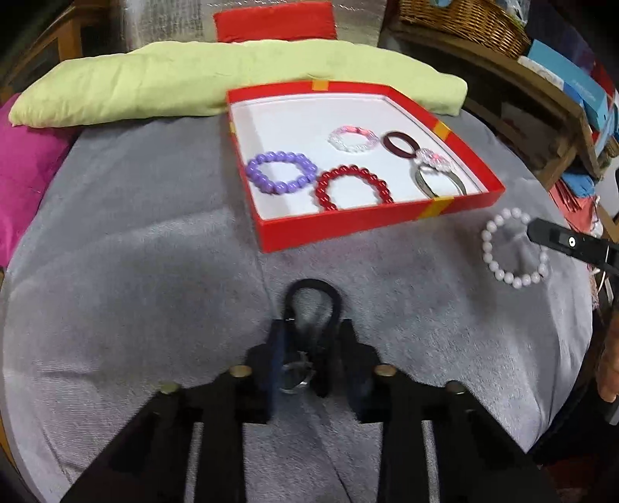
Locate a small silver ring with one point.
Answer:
(296,377)

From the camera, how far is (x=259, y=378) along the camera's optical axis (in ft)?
0.25

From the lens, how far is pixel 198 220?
16.4 centimetres

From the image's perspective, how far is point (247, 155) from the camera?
7.88 inches

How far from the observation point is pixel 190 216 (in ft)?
0.54

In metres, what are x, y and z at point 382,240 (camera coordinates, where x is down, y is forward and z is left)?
(-0.018, 0.165, -0.053)

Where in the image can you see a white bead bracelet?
(513, 247)

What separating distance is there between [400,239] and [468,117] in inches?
21.37

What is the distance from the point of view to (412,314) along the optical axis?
135mm

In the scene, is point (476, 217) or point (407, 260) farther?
point (476, 217)

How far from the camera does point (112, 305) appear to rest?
11.9 centimetres

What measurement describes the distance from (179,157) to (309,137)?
5.57 inches

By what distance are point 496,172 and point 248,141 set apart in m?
0.37

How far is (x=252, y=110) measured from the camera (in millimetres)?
257

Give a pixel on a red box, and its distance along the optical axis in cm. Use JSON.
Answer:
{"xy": [348, 226], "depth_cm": 15.6}

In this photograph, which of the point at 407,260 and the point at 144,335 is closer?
the point at 144,335

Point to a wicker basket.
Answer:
(464, 19)

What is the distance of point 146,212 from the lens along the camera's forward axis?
6.44 inches

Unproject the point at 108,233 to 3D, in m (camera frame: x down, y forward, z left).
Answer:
(-0.027, 0.148, 0.173)

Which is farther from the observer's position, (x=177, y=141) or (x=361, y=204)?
(x=177, y=141)

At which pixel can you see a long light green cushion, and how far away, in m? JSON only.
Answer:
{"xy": [216, 81], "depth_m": 0.228}

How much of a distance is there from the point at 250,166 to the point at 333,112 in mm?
164
